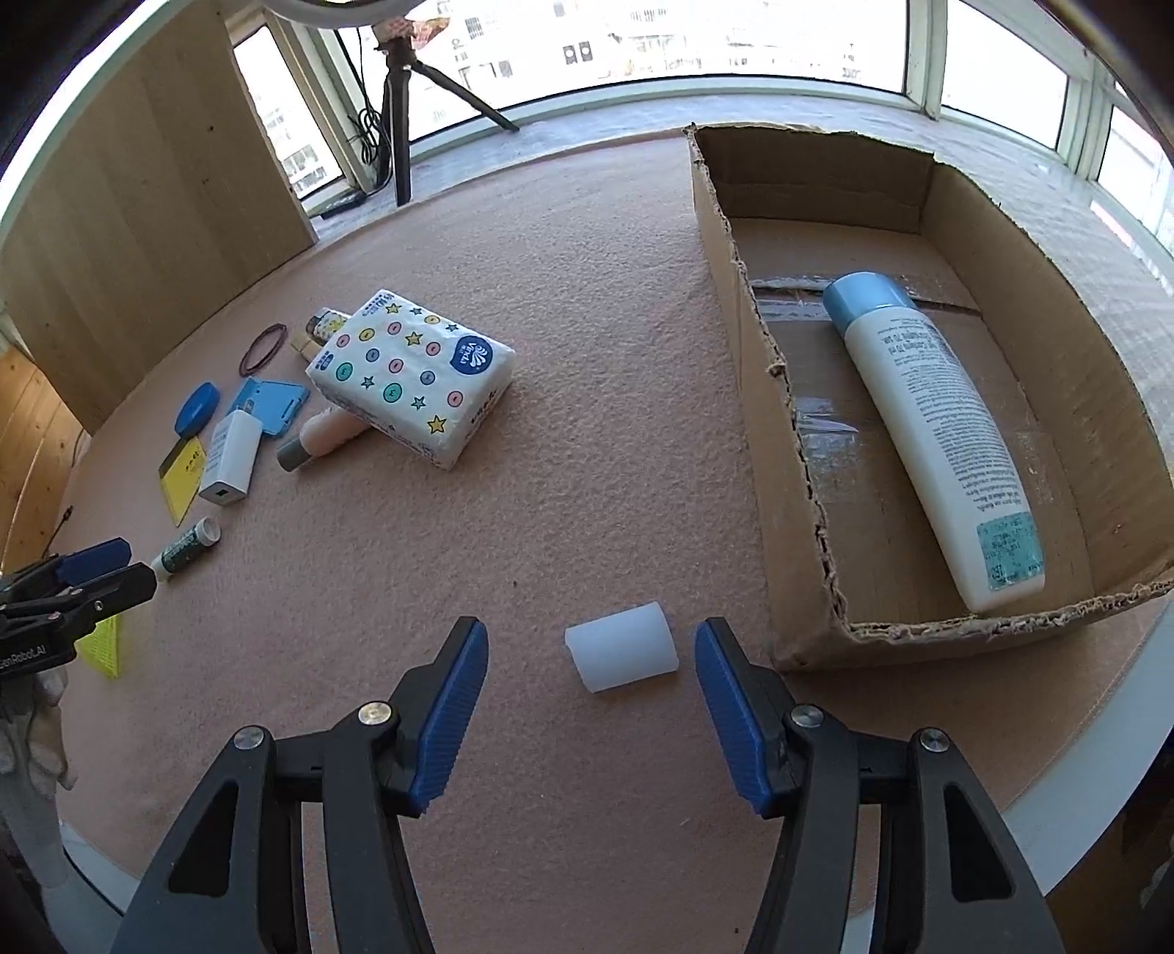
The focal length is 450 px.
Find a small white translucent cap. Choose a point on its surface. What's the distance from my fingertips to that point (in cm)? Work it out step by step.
Where the fingertips would meet: pixel (593, 634), depth ≈ 12.9 cm
Small white translucent cap: pixel (621, 646), depth ≈ 12.6 cm
Ahead = object depth - fingertip depth = 12.6 - 12.9 = -0.3 cm
Right of the fingertips ≈ 0.8 cm
Down from the fingertips ≈ 0.3 cm
Total distance = sqrt(ahead^2 + right^2 + down^2) = sqrt((-0.3)^2 + 0.8^2 + 0.3^2) = 0.9 cm
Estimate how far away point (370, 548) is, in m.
0.17
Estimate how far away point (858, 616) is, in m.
0.12
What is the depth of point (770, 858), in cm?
9.8
